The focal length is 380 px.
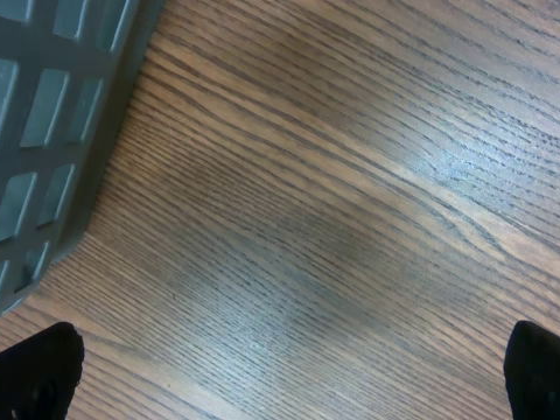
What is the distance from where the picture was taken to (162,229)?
0.673 feet

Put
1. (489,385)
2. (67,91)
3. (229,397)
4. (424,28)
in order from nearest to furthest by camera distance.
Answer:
1. (67,91)
2. (424,28)
3. (489,385)
4. (229,397)

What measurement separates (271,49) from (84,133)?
0.300 feet

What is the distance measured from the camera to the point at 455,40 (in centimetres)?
16.5

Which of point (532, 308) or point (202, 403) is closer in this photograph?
point (532, 308)

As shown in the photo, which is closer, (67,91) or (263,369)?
(67,91)

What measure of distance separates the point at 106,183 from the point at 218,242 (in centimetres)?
7.0

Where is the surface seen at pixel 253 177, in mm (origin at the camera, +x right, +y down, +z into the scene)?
(-13, -16, 191)

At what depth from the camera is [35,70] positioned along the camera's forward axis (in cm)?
11.2

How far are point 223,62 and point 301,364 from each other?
0.530 feet

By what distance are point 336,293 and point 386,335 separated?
0.034m

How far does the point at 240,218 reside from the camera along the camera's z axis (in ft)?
0.643

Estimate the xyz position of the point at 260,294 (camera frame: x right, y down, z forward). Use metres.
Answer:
(-0.010, 0.045, 0.201)

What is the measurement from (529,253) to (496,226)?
0.065 ft

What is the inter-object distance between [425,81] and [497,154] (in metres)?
0.047

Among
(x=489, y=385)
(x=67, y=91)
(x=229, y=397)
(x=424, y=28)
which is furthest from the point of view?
(x=229, y=397)

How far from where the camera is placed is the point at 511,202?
0.172m

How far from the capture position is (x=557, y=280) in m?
0.174

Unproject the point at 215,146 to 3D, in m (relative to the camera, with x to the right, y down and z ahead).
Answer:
(-0.033, -0.032, 0.192)

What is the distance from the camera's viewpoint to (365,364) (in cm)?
19.8

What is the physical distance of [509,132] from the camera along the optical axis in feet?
0.549

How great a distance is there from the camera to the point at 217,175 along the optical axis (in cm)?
19.4

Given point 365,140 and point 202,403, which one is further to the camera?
point 202,403
